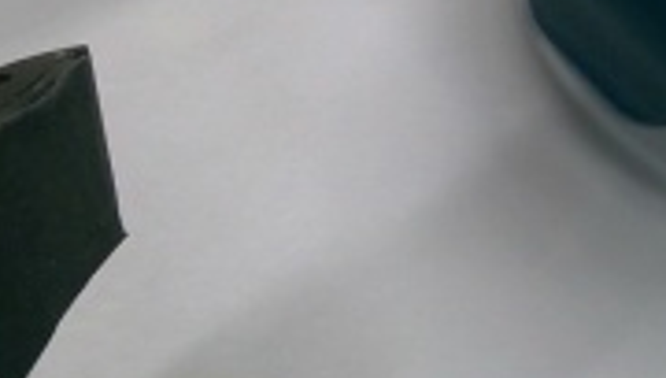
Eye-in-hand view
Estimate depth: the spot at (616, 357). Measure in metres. About 0.150 metres.
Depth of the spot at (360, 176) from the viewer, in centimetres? About 16.3 centimetres.
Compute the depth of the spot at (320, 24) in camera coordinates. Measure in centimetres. About 18.1 centimetres.
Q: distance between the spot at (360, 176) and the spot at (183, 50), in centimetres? About 4.7 centimetres.
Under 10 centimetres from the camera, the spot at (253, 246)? Nope.
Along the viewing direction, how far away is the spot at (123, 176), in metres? About 0.158 metres.
